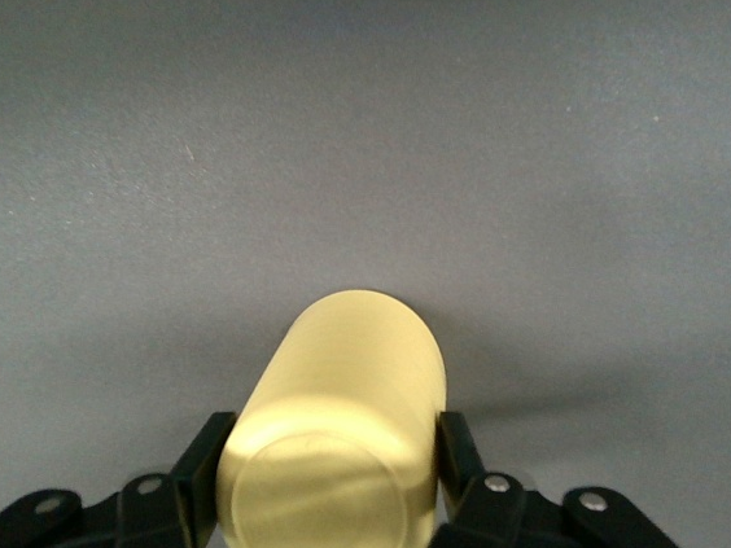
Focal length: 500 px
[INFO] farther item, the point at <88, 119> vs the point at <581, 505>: The point at <88, 119>.
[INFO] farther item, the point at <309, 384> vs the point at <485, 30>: The point at <485, 30>.
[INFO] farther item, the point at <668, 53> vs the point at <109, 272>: The point at <109, 272>.
